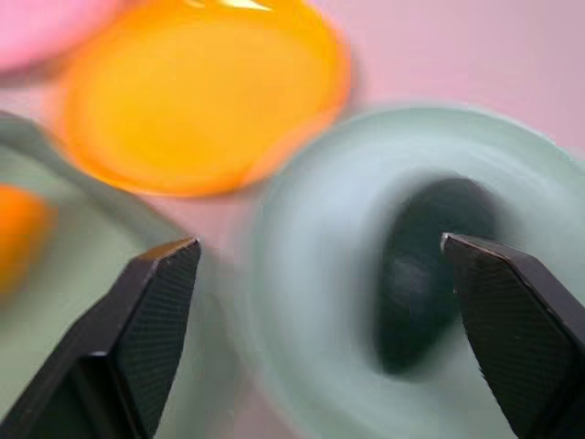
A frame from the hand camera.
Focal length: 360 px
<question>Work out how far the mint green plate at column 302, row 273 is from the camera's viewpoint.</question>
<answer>7.0 inches</answer>
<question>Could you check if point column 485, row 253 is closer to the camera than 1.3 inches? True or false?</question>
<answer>False</answer>
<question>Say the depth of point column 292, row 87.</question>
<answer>9.6 inches</answer>
